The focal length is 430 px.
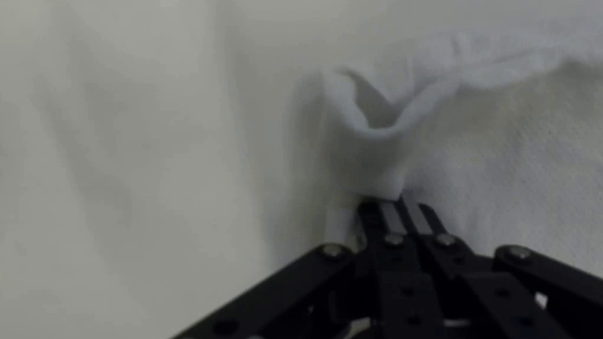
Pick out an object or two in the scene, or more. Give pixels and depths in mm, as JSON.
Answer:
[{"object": "towel", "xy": [572, 172], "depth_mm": 156}]

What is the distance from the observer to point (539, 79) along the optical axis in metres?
0.148

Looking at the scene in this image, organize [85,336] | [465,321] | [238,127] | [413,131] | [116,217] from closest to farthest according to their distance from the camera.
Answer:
[465,321] < [413,131] < [238,127] < [116,217] < [85,336]

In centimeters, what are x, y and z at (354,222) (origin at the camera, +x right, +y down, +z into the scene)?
(2.1, 2.1, 16.9)

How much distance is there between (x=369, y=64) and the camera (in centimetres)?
16.0

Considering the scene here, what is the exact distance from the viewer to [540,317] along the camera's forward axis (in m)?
0.088

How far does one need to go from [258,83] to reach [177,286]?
0.111 metres

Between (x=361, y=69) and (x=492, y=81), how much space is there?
0.045 meters

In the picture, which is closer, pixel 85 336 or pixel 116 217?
pixel 116 217

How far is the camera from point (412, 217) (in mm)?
145

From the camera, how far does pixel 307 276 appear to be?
110 millimetres

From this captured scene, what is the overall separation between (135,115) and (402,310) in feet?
0.461

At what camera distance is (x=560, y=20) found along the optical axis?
14.5 centimetres

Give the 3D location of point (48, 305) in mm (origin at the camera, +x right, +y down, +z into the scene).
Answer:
(-134, 72, 233)

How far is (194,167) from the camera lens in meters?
0.189

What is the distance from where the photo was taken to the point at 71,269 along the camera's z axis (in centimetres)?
22.1

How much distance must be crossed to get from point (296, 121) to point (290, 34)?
0.110ft

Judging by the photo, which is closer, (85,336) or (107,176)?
(107,176)
